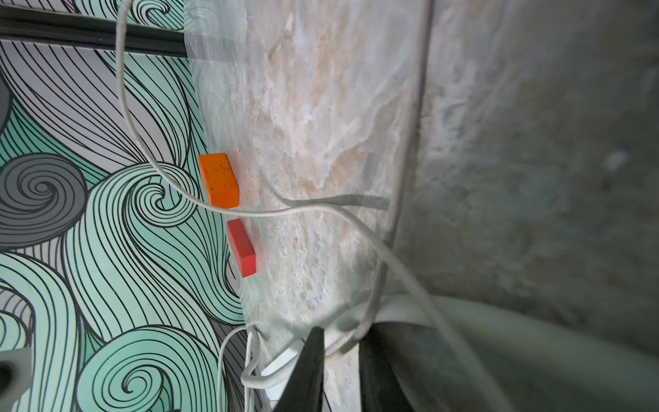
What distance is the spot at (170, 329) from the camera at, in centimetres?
I'd say 44.7 centimetres.
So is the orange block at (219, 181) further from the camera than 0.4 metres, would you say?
nope
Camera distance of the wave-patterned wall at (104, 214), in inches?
Around 16.2 inches.
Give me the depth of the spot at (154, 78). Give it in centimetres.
Approximately 44.7 centimetres.
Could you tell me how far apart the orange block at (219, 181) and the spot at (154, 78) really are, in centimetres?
Somewhere around 34.6 centimetres.
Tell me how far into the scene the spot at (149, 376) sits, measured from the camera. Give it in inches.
That's 16.9 inches.
